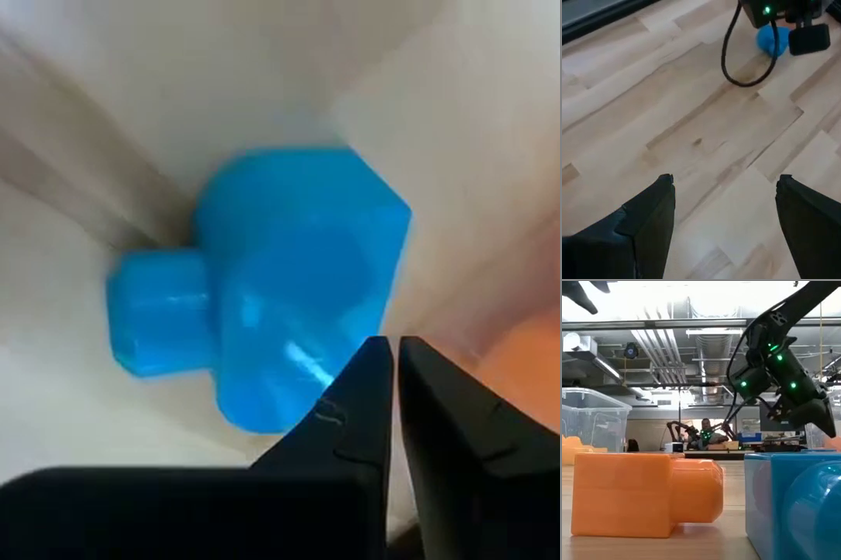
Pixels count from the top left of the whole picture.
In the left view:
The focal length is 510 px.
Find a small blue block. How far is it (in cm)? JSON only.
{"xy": [280, 280], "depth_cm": 10.2}
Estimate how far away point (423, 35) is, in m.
0.119
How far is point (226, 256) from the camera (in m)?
0.103
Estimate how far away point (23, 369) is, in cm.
12.7
